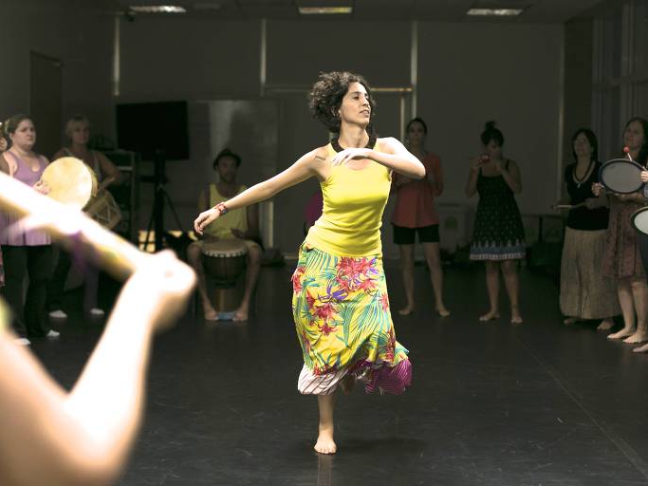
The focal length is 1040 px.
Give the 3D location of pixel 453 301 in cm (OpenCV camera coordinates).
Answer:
(114, 51, 910)

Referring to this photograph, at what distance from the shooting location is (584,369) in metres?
5.90

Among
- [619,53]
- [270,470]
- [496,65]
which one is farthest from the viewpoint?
[496,65]

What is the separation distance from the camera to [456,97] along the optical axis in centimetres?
1306

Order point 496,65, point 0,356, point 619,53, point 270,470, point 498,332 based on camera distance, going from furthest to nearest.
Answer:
point 496,65
point 619,53
point 498,332
point 270,470
point 0,356

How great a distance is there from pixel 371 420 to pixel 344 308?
0.90 m

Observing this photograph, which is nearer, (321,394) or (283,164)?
(321,394)

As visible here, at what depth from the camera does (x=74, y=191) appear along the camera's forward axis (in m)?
6.40

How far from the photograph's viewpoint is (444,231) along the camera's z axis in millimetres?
12909

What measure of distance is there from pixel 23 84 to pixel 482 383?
4549 mm

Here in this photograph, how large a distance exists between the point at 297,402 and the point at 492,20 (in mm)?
8757

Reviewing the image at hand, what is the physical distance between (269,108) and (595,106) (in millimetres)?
4028

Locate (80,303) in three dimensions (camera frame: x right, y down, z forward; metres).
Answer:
(-2.02, 0.50, 8.60)

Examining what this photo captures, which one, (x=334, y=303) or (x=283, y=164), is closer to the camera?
(x=334, y=303)

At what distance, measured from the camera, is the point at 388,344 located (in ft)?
13.2

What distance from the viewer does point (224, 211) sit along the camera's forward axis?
3921mm

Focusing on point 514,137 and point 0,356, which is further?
point 514,137

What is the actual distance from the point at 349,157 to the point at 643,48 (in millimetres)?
7213

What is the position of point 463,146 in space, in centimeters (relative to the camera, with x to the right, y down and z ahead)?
(176, -122, 1308)

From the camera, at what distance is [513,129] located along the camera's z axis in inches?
514

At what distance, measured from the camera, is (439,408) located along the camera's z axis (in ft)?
16.2

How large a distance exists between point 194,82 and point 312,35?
1.59 meters

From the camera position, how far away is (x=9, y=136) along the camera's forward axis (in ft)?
21.4
